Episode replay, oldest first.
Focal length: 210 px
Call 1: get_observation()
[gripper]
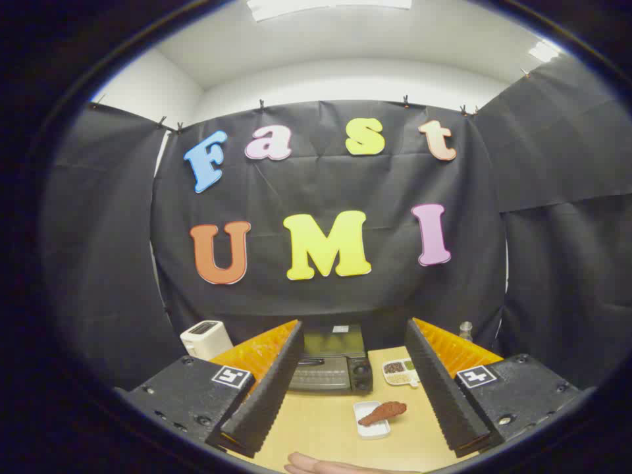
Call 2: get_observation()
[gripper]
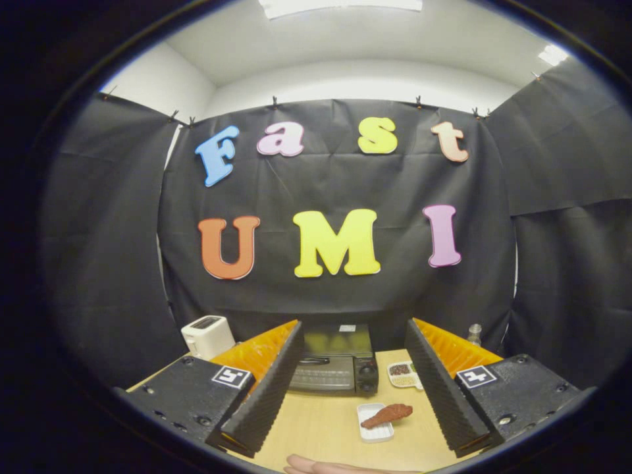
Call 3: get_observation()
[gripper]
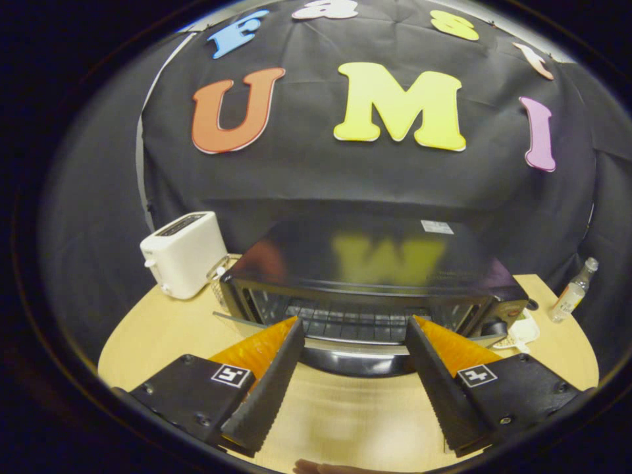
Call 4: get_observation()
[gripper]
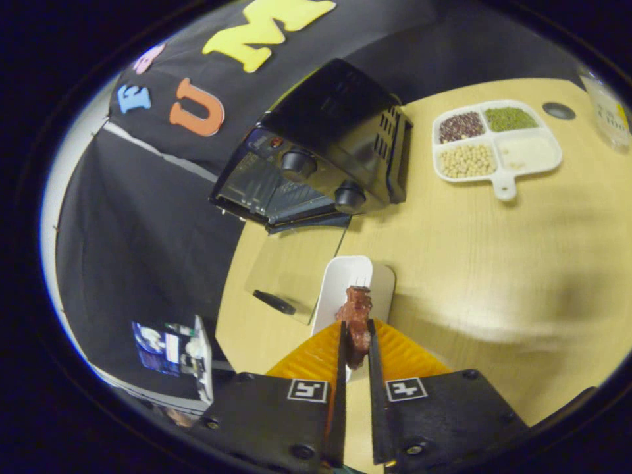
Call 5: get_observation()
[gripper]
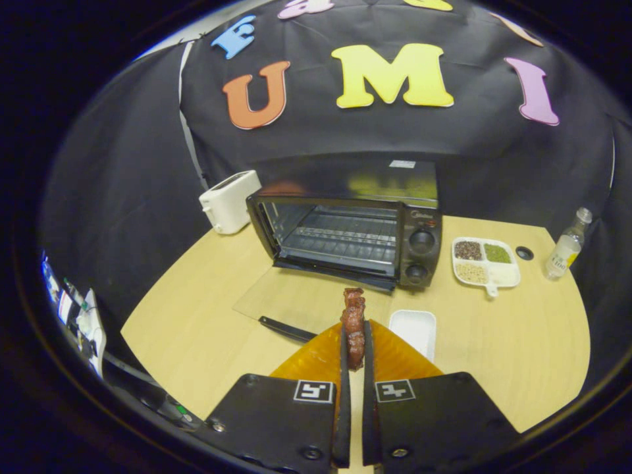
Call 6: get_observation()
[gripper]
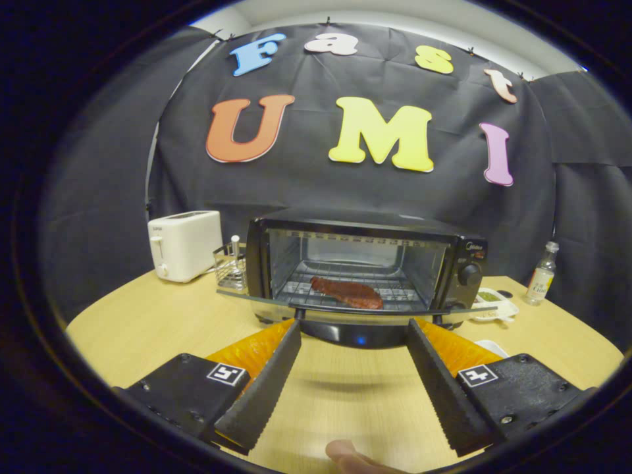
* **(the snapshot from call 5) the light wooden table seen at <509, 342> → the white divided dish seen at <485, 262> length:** 215 mm
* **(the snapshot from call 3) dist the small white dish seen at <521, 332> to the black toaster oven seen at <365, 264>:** 400 mm
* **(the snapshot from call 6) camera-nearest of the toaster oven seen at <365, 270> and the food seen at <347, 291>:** The food
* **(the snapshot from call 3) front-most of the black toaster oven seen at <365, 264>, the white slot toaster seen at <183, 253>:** The black toaster oven
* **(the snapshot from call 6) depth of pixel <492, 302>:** 345 mm
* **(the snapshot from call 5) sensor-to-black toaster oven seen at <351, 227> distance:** 499 mm
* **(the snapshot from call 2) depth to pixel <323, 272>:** 848 mm
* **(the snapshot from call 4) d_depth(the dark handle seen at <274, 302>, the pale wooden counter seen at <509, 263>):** 188 mm
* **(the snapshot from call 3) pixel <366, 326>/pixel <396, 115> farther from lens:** Pixel <396, 115>
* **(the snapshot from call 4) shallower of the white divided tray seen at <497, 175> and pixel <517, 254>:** Pixel <517, 254>
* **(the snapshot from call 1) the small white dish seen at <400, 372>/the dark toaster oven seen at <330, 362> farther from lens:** The small white dish
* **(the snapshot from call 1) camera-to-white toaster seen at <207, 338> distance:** 635 mm
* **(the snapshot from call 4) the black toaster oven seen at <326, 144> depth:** 188 mm
